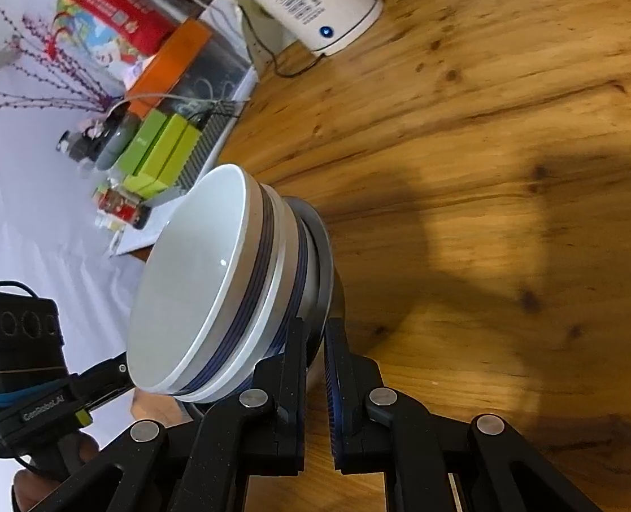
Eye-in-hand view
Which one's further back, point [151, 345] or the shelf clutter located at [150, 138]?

The shelf clutter located at [150, 138]

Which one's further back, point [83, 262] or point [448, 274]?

Point [83, 262]

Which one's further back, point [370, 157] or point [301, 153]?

Point [301, 153]

